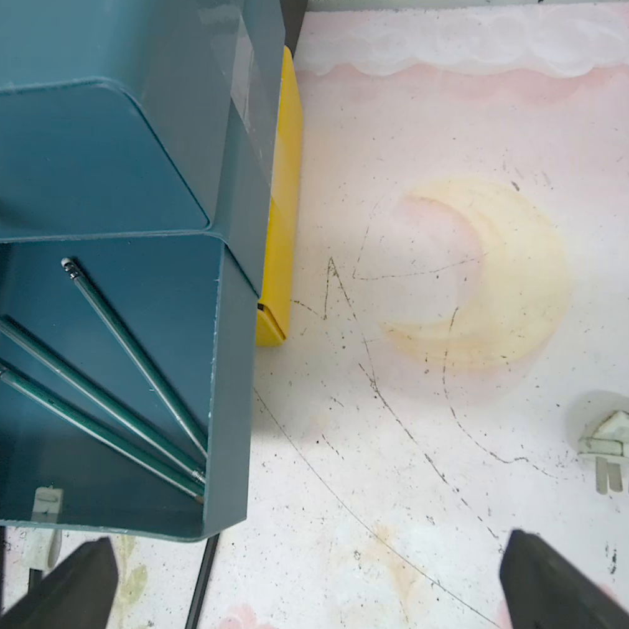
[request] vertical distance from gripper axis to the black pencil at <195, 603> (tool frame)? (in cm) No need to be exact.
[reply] down: 19 cm
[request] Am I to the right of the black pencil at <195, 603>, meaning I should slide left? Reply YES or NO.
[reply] YES
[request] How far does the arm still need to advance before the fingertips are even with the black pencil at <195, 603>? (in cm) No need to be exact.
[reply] 10 cm
